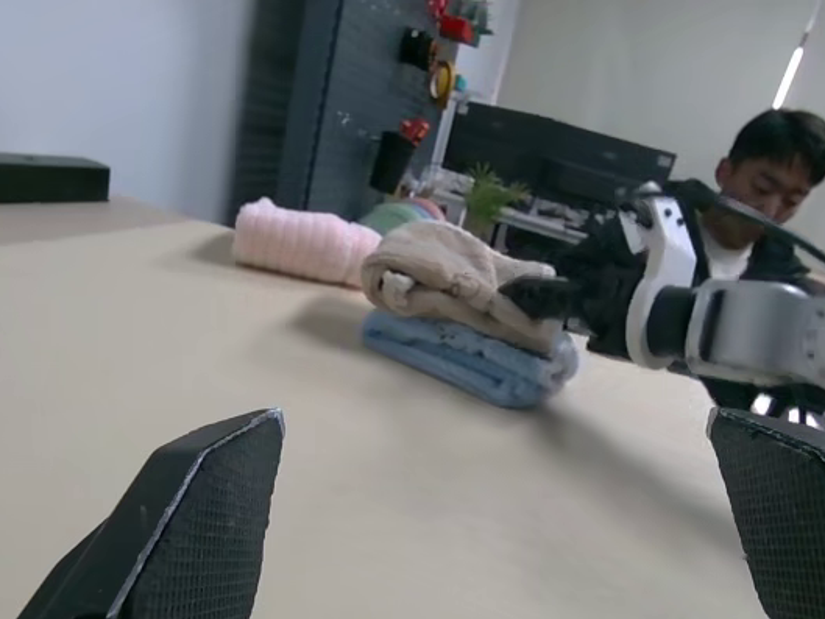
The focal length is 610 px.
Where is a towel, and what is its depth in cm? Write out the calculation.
Pixel: (504, 374)
Edges: (376, 351), (575, 374)
Size in pixels = √((575 - 376)² + (374 - 351)²) = 200 px
True size ≈ 14.7 cm
Depth = focal length · true size / size in pixels = 610 · 14.7 / 200 = 44.8 cm
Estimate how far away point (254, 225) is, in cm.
55.0
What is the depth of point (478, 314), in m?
0.433
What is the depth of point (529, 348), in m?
0.428
